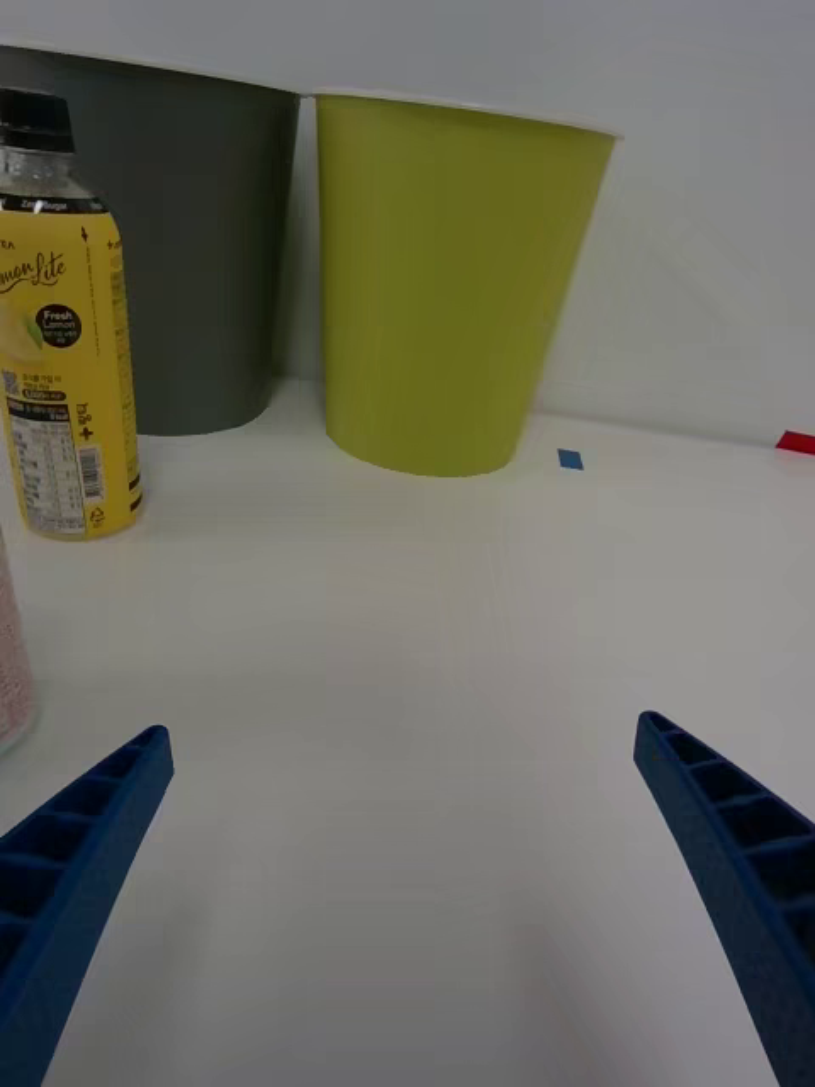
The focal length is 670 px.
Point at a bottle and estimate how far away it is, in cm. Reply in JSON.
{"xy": [60, 323], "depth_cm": 30.2}
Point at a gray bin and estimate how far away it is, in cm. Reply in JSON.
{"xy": [196, 255], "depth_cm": 43.2}
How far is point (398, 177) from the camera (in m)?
0.381
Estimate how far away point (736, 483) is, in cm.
55.5
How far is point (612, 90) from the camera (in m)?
0.503
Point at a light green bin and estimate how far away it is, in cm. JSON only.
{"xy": [450, 279], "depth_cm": 41.0}
